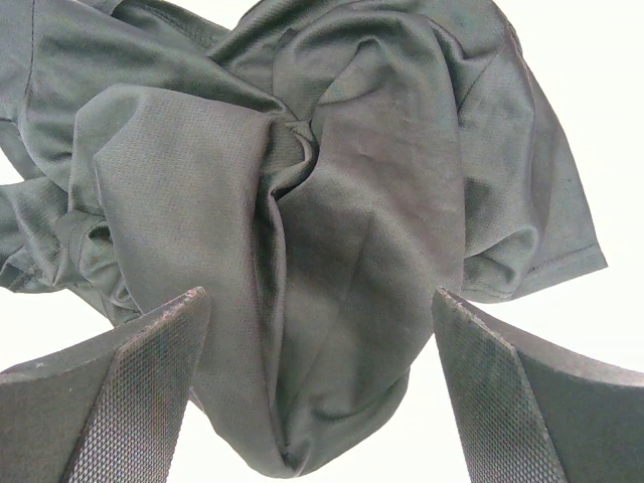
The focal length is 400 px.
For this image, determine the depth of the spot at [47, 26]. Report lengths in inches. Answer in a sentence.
In this image, the depth of the spot at [47, 26] is roughly 8.0 inches.
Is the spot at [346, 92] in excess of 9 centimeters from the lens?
Yes.
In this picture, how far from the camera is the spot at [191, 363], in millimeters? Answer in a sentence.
The spot at [191, 363] appears at a camera distance of 131 millimeters.
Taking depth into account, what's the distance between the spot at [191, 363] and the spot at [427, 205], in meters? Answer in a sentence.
The vector from the spot at [191, 363] to the spot at [427, 205] has a length of 0.134 meters.
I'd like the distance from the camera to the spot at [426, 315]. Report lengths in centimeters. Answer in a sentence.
Looking through the camera, the spot at [426, 315] is about 19.2 centimeters away.
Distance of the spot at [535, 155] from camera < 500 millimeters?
Yes.
